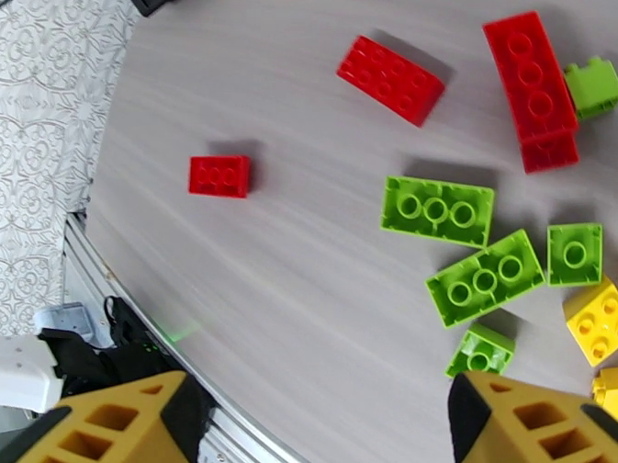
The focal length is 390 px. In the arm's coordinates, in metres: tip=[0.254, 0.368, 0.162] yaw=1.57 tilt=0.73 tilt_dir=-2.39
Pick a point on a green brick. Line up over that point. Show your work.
Green brick: pixel (500, 273)
Going straight down, the gripper lands at: (461, 299)
Gap right in the image ≈ 0.021 m
Gap up in the image ≈ 0.015 m
Image right, in the arm's axes = (cos(yaw), sin(yaw)) = (cos(1.57), sin(1.57)) = (0.001, 1.000)
Image up, in the arm's axes = (-sin(yaw), cos(yaw)) = (-1.000, 0.001)
Move = gap right · image right + gap up · image up = 0.021 · (0.001, 1.000) + 0.015 · (-1.000, 0.001) = (-0.015, 0.021) m
Goal = tip + move = (0.254, 0.368) + (-0.015, 0.021) = (0.239, 0.389) m
Distance to move = √((-0.015)² + 0.021²) = 0.026 m
Lined up before the move (within 0.02 m)? 0.026 ≥ 0.02, so no
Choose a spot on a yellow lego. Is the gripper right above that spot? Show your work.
Yellow lego: pixel (601, 323)
Going straight down, the gripper lands at: (461, 299)
Gap right in the image ≈ 0.079 m
Gap up in the image ≈ -0.008 m
Image right, in the arm's axes = (cos(yaw), sin(yaw)) = (cos(1.57), sin(1.57)) = (0.001, 1.000)
Image up, in the arm's axes = (-sin(yaw), cos(yaw)) = (-1.000, 0.001)
Move = gap right · image right + gap up · image up = 0.079 · (0.001, 1.000) + (-0.008) · (-1.000, 0.001) = (0.008, 0.079) m
Goal = tip + move = (0.254, 0.368) + (0.008, 0.079) = (0.262, 0.447) m
Distance to move = √(0.008² + 0.079²) = 0.079 m
Lined up (within 0.02 m)? 0.079 ≥ 0.02, so no
